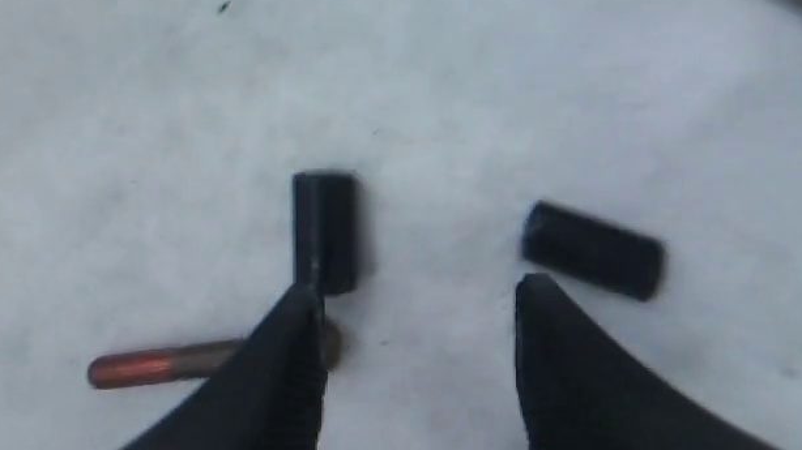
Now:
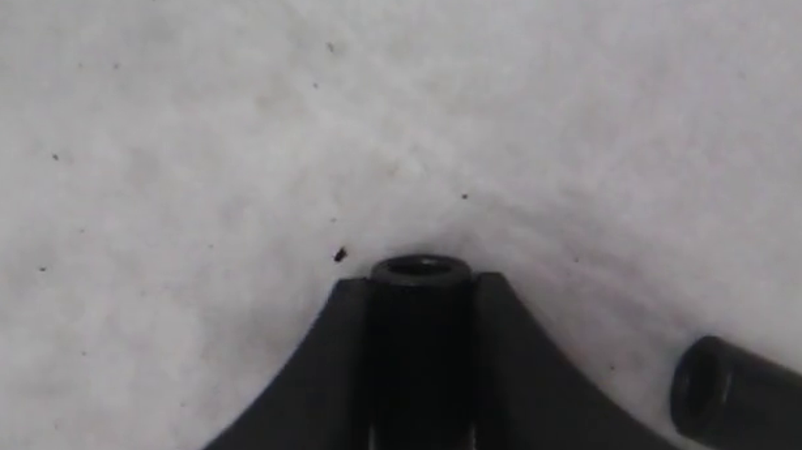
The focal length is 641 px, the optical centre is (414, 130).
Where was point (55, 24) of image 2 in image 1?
[105, 90]
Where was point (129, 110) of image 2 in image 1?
[148, 133]
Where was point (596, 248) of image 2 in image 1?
[410, 180]
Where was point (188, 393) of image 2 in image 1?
[192, 293]
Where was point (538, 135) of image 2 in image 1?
[371, 120]
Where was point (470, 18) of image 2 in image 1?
[327, 61]
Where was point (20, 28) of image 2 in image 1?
[86, 95]
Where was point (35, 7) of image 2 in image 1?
[94, 83]
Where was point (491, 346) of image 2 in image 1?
on the gripper
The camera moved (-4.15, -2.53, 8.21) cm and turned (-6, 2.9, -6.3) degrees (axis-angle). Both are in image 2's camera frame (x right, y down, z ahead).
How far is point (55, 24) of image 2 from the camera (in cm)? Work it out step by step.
Same point in image 1: (105, 90)
Lens distortion: small
With the camera's turn undone = (105, 90) rotated by (6, -2.9, 6.3) degrees = (69, -17)
Shift in y = -17 - 24 = -41 px
Pixels from centre = -17 - 130 = -147 px
Depth = (focal length × move down - pixels from centre × move ahead) / shift = (641 × (-2.53) - (-147) × 8.21) / (-41) = (-1621.73 - (-1206.87)) / (-41) = -414.86 / (-41) = 10.1 cm
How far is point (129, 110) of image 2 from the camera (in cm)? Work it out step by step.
Same point in image 1: (148, 133)
Lens distortion: small
With the camera's turn undone = (148, 133) rotated by (6, -2.9, 6.3) degrees = (112, 33)
Shift in y = 33 - 110 = -77 px
Pixels from centre = 33 - 130 = -97 px
Depth = (focal length × move down - pixels from centre × move ahead) / shift = (641 × (-2.53) - (-97) × 8.21) / (-77) = (-1621.73 - (-796.37)) / (-77) = -825.36 / (-77) = 10.7 cm
